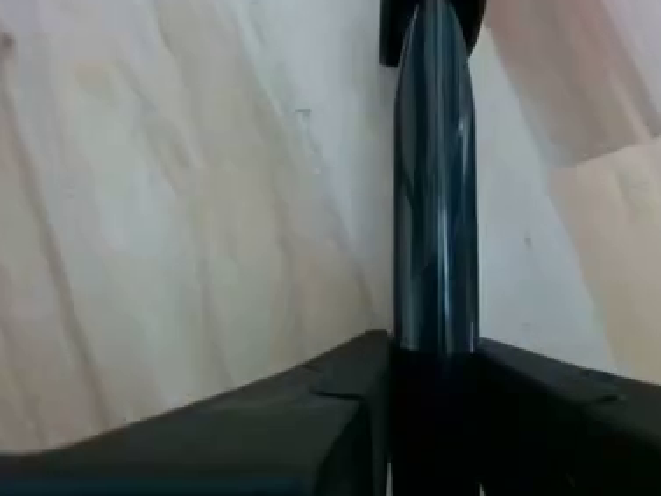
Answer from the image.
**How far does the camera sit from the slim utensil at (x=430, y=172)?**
approximately 92 millimetres

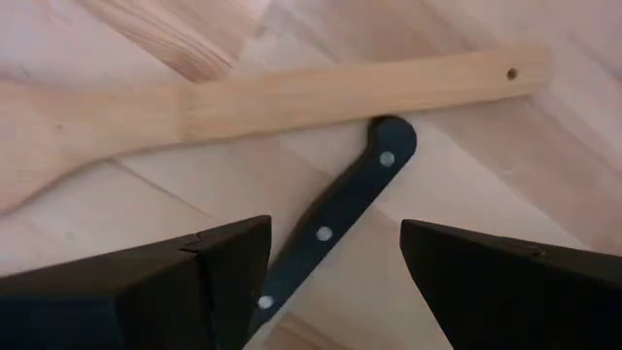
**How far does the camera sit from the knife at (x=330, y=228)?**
approximately 133 millimetres

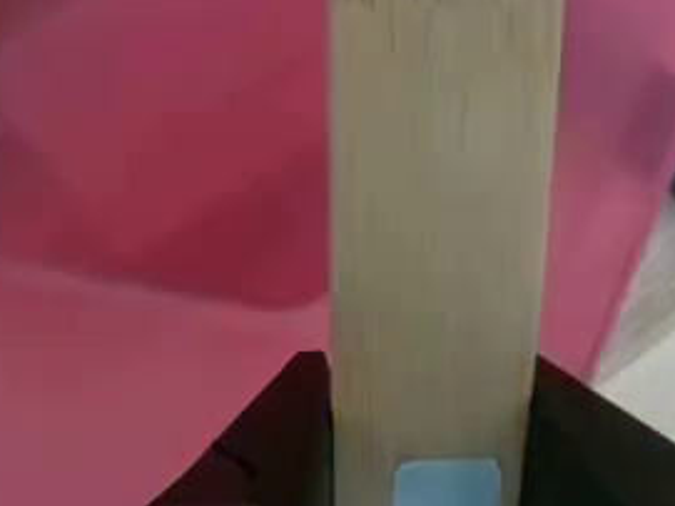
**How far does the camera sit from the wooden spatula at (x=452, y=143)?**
approximately 78 millimetres

